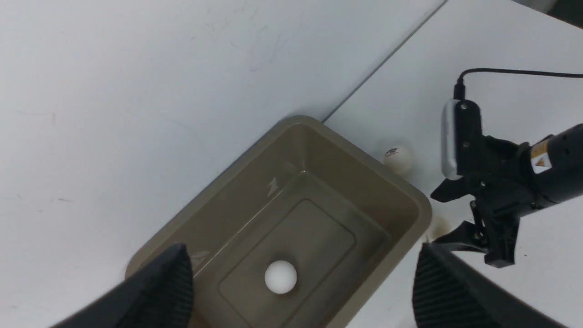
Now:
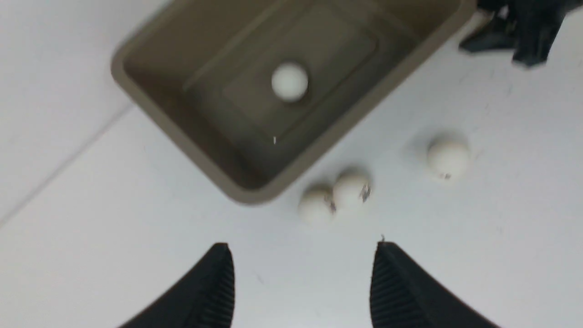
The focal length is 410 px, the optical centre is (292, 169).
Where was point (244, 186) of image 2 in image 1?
out of view
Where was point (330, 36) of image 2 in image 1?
[315, 232]
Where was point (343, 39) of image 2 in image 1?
[326, 234]
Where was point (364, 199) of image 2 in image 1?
out of view
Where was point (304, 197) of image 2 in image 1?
out of view
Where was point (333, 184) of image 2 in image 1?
out of view
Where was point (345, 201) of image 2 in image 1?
out of view
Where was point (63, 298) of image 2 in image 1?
out of view
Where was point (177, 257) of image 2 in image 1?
out of view
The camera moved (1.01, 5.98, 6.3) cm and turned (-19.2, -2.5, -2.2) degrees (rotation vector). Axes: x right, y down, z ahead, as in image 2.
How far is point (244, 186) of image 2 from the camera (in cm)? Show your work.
Same point in image 1: out of view, so can't triangulate
Estimated depth ≈ 40.5 cm
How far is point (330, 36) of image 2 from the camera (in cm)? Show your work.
Same point in image 1: (315, 232)
Lens distortion: small
Corrected for the turn = (315, 232) rotated by (19.2, 2.5, 2.2) degrees = (334, 94)
Shift in y = 94 − 36 = 58 px
Pixels from centre = 94 − 169 = -75 px
Depth = (focal length × move down − pixels from centre × move ahead) / shift = (410 × 5.98 − (-75) × 6.3) / 58 = (2451.8 − (-472.5)) / 58 = 2924.3 / 58 = 50.4 cm
